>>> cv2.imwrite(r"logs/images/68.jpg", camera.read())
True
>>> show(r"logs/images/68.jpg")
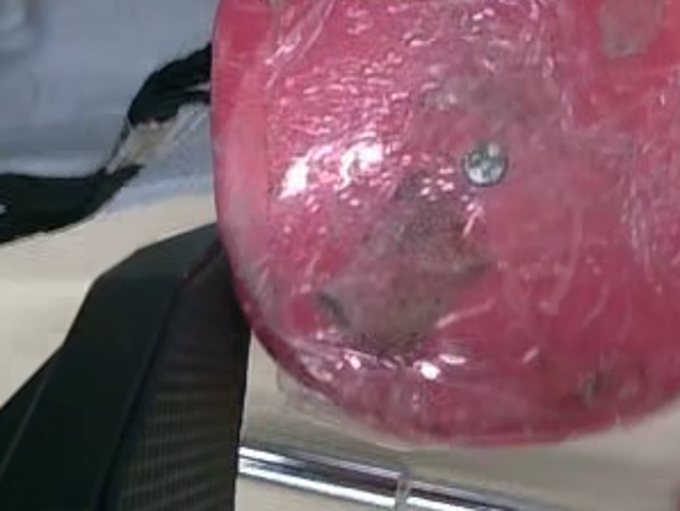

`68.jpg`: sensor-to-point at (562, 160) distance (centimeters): 8.7
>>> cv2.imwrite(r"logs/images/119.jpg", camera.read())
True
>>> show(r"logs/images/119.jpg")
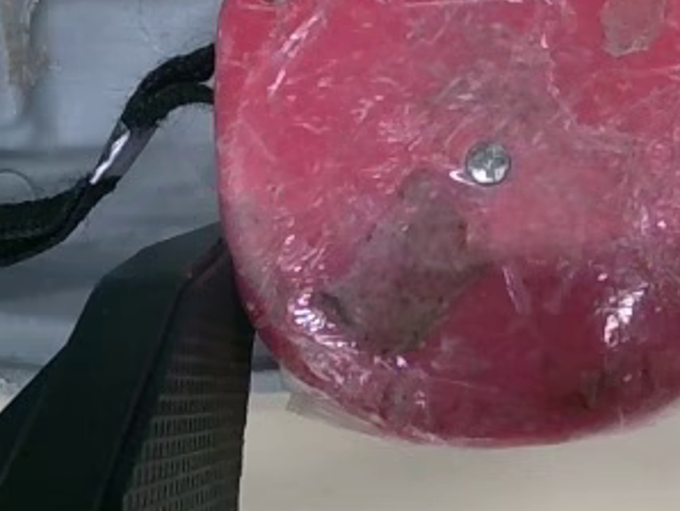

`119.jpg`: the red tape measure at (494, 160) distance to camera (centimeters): 8.8
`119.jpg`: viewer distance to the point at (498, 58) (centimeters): 8.8
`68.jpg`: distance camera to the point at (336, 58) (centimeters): 9.0
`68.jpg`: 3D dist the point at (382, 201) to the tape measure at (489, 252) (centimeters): 1.2
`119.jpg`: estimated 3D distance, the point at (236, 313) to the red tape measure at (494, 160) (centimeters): 3.2
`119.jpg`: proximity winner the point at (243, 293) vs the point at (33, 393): point at (33, 393)
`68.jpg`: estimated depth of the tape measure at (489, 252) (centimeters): 8.8
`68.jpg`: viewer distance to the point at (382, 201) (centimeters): 8.9
